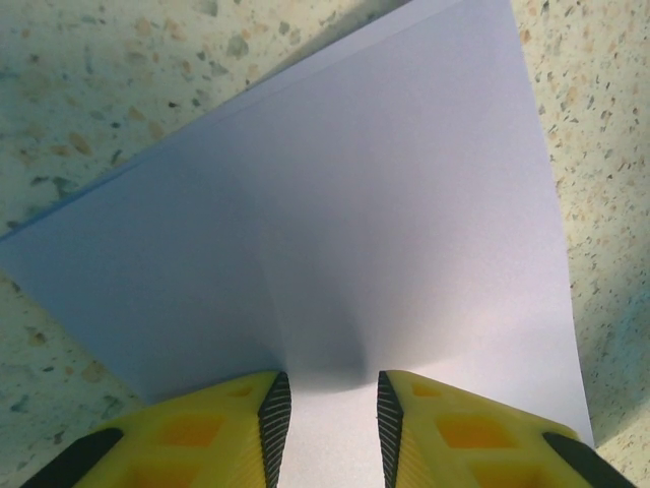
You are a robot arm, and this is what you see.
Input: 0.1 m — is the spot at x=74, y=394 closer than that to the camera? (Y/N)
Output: Y
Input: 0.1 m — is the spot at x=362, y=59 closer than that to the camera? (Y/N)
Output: Y
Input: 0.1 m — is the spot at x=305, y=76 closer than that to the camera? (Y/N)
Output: Y
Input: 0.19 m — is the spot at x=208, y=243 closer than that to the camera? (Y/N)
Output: Y
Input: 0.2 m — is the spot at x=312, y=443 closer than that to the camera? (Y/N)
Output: Y
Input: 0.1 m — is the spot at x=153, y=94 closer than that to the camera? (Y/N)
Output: Y
